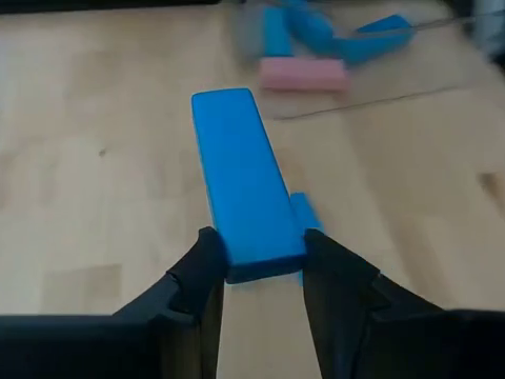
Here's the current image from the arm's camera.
the cyan block near (257,225) real width - 24 mm.
the cyan block near (257,225) camera depth - 102 mm.
